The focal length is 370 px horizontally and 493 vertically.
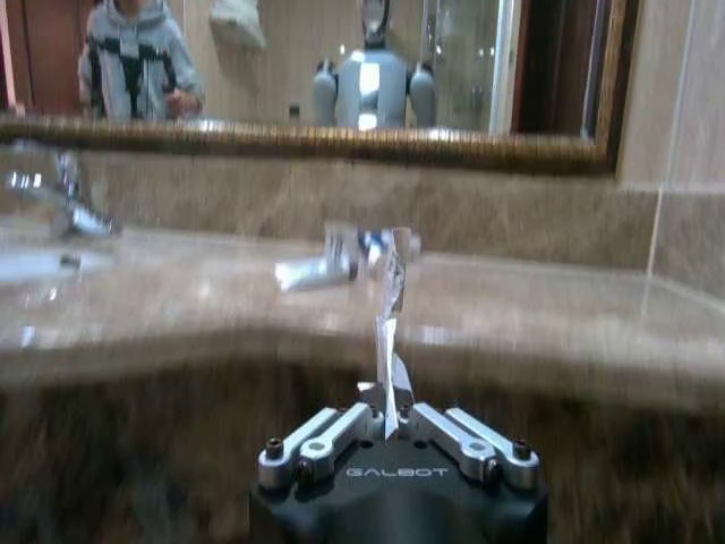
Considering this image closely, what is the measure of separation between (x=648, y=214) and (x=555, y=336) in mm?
458

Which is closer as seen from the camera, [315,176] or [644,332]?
[644,332]

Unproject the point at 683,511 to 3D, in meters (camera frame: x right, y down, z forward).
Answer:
(0.315, 0.173, 0.365)

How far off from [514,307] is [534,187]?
31.9 centimetres

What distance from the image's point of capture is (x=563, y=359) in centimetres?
33.9

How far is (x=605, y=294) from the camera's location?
535mm

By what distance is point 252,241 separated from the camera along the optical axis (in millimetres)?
754

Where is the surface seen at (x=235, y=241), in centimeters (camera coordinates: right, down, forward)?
(-26.9, -5.7, 75.0)

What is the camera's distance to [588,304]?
1.574ft

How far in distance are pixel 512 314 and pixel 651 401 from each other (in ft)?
0.453

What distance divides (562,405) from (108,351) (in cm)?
42.7

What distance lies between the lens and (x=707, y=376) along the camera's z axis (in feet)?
1.070

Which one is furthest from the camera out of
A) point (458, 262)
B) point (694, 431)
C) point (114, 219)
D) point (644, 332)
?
point (114, 219)

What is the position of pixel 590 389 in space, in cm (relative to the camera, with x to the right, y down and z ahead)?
(20.6, 7.6, 33.8)

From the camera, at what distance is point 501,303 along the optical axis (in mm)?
460

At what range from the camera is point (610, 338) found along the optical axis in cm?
37.4

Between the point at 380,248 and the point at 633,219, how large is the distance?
47.7 cm

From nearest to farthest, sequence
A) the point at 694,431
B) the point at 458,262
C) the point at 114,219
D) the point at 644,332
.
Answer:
1. the point at 694,431
2. the point at 644,332
3. the point at 458,262
4. the point at 114,219

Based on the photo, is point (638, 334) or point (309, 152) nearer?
point (638, 334)

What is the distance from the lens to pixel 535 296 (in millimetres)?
504

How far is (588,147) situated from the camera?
0.655m

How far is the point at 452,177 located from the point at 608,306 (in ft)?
1.062

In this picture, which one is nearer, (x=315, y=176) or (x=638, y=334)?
(x=638, y=334)
